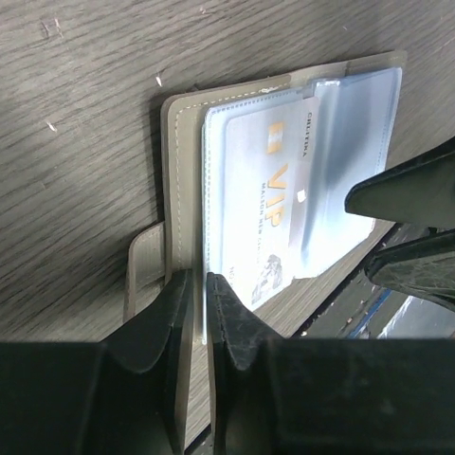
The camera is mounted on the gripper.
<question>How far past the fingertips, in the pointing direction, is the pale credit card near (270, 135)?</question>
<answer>4 centimeters.</answer>
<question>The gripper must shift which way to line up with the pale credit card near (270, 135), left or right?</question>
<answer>Right.</answer>
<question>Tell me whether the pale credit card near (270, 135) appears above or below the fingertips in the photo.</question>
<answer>Above.</answer>
